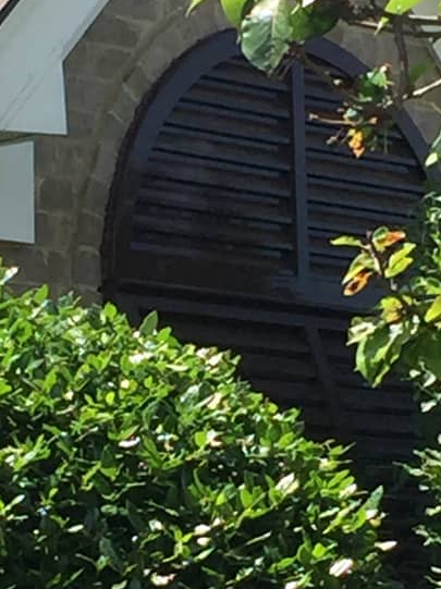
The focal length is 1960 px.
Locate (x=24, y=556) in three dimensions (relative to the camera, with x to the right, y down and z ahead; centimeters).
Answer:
(-47, 63, 471)

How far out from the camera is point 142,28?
724 centimetres

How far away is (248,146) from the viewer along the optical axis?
25.1ft

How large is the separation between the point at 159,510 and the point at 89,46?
103 inches

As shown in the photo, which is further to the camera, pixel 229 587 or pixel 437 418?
pixel 437 418

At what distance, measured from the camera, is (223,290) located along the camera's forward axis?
291 inches

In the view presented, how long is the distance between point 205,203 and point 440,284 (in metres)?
1.53

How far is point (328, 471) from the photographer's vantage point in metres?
5.38

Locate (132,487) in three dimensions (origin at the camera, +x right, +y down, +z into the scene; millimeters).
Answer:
(-218, 477, 4871)

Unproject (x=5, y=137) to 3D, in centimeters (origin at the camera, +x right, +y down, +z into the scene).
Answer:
(-70, -51, 635)

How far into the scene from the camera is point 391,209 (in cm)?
836

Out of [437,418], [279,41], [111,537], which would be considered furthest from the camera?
[437,418]

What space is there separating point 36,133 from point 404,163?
8.55 ft

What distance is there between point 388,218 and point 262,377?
115cm

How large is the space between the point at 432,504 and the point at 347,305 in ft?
3.21

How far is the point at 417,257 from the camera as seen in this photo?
22.8ft

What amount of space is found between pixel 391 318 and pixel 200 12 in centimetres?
378

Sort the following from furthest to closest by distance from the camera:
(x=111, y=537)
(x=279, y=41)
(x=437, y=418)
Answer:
(x=437, y=418) → (x=111, y=537) → (x=279, y=41)

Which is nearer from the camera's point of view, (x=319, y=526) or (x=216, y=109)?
(x=319, y=526)

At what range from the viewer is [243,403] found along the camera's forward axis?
5455 mm

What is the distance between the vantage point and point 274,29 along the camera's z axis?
3.37 metres

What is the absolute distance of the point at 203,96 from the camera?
747cm

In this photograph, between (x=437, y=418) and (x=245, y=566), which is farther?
(x=437, y=418)
